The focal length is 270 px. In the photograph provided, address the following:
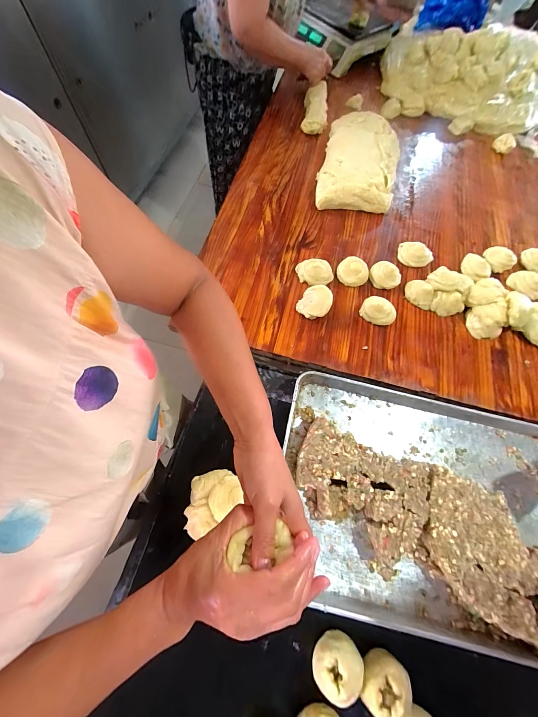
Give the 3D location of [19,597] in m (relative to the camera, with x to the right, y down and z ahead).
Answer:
(-0.166, 0.159, 0.182)

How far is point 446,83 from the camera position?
3.338ft

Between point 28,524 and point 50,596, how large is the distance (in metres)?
0.065

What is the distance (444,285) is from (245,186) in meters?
0.626

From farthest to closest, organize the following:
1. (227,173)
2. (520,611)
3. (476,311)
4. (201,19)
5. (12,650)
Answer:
(227,173)
(201,19)
(476,311)
(520,611)
(12,650)

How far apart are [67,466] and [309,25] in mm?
1724

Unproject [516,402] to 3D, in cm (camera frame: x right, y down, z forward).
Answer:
(55.6, 9.9, 61.2)

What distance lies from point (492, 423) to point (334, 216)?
2.195ft

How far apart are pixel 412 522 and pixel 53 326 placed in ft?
1.946

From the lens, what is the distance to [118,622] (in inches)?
9.65

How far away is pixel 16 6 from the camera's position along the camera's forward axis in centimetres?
85.3

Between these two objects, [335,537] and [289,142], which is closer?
[335,537]

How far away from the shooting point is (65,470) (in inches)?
7.83

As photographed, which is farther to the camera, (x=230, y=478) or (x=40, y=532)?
(x=230, y=478)

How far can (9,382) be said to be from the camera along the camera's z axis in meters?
0.162

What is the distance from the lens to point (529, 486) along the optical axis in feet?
1.885

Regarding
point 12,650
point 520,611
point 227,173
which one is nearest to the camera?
point 12,650

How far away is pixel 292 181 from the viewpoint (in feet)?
2.875

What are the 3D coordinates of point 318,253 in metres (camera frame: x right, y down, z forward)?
(0.134, -0.286, 0.744)

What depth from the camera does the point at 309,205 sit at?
80.8 centimetres

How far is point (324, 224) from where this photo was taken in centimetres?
78.8

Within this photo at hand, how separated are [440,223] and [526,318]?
0.367 metres

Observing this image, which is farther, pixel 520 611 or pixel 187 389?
pixel 187 389
